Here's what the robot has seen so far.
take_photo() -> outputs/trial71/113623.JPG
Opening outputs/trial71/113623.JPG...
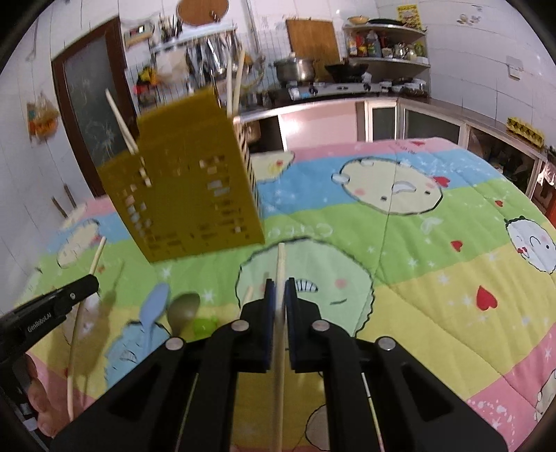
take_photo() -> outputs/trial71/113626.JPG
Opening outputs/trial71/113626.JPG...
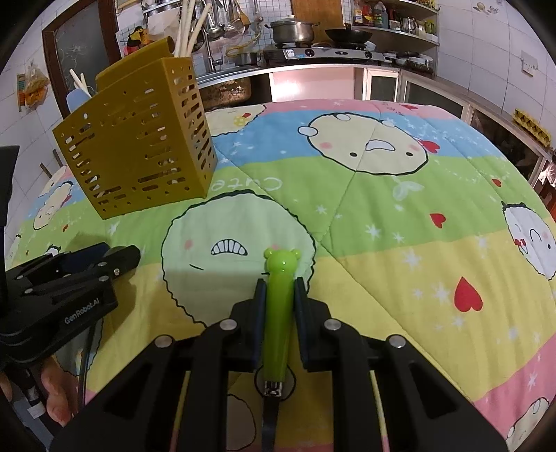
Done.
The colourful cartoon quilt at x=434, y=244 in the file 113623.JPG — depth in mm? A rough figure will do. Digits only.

167

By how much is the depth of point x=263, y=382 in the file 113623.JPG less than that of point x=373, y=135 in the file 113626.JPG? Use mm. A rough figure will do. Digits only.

103

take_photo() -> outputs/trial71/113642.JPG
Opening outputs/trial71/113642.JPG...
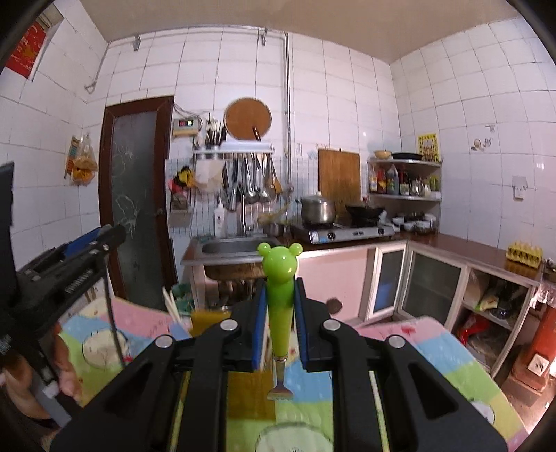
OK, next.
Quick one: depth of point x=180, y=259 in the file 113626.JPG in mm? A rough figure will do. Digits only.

142

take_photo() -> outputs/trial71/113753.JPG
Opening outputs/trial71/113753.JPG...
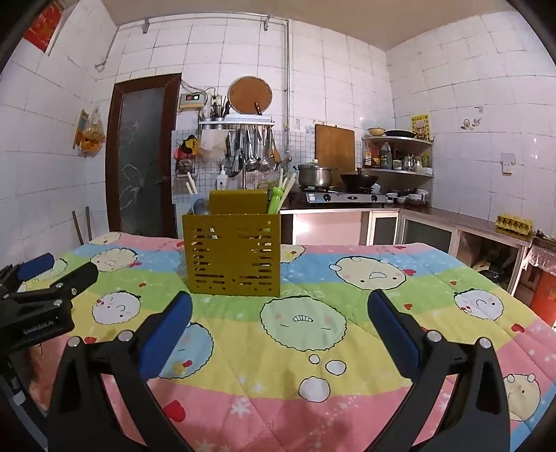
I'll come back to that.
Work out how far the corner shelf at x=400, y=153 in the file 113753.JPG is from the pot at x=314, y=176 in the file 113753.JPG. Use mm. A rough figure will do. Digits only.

1078

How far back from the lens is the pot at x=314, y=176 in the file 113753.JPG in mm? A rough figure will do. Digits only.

1431

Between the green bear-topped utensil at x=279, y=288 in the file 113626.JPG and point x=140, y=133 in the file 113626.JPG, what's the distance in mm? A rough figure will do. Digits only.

160

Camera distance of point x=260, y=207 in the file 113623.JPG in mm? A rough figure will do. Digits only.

252

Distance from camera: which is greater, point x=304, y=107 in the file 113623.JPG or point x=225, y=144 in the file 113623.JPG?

point x=304, y=107 in the file 113623.JPG

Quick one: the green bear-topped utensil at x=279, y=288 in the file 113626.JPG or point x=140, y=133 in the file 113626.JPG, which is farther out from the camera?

point x=140, y=133 in the file 113626.JPG

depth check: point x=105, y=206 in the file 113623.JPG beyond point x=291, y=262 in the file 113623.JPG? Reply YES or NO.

YES

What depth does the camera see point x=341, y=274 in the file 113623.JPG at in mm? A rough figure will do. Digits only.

173

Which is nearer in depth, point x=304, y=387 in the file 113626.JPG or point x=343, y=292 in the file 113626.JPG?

point x=304, y=387 in the file 113626.JPG

